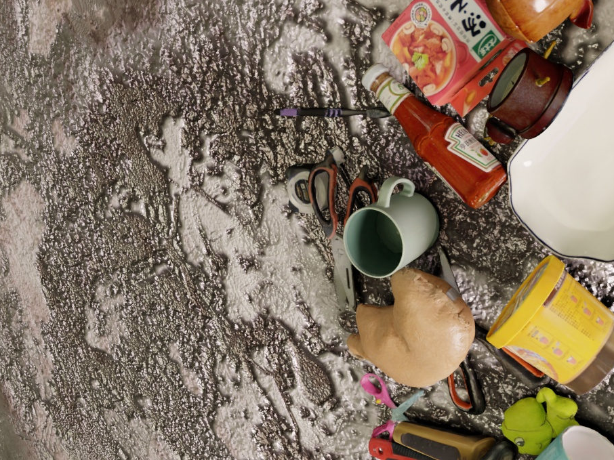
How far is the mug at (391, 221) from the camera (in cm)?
74.3
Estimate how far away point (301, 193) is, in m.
0.823
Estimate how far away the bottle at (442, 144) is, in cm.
71.9
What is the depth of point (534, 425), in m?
0.748
